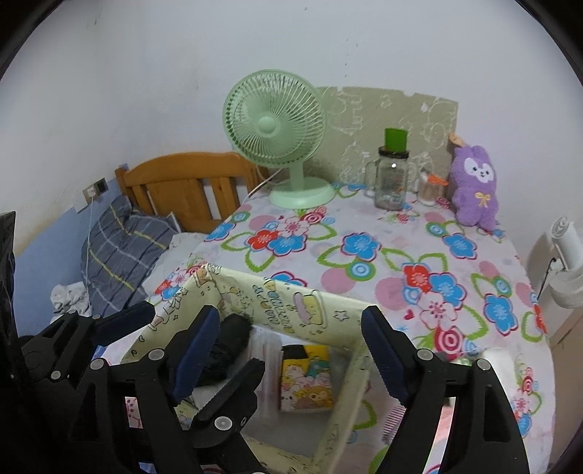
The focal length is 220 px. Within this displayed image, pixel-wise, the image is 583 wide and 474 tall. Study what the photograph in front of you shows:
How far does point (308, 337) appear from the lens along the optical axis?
9.23 inches

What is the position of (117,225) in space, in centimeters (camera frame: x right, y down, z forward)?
(-86.2, -12.2, 87.6)

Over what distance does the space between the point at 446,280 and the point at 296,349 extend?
0.269 meters

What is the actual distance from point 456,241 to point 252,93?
50.8 cm

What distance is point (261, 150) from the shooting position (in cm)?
42.5

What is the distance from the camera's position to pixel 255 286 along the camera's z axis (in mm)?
223

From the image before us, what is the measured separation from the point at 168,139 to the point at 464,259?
1.040 m

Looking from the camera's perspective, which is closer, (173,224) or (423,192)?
(423,192)

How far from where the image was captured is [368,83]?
43.2cm

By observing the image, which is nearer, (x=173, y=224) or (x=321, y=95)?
(x=321, y=95)

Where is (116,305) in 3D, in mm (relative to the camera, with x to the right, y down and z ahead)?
(-656, 210, 647)

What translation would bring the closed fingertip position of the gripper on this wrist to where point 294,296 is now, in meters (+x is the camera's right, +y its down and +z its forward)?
(0.003, 0.008, 0.080)

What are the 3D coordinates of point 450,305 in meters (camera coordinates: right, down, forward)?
(0.239, 0.082, 0.265)

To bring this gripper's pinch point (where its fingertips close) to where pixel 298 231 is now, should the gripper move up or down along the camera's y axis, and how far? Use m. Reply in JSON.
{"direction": "up", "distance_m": 0.075}

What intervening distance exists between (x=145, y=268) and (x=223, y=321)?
678mm

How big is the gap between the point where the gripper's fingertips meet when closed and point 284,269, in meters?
0.244

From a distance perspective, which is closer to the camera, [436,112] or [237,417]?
[237,417]

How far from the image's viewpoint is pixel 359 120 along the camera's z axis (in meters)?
0.507

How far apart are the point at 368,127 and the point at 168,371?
24.97 inches

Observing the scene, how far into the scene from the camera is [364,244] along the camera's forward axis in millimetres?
402

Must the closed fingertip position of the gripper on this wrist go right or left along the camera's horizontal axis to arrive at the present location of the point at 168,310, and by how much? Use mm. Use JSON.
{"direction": "left", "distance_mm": 125}

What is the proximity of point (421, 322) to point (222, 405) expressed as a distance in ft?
0.910

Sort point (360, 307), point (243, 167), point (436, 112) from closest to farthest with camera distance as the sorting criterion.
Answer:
point (360, 307) → point (436, 112) → point (243, 167)

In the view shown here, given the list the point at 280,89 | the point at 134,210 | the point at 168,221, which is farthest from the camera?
the point at 134,210

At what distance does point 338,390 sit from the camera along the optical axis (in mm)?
194

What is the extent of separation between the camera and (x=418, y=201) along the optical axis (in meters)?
0.517

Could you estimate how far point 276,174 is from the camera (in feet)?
2.292
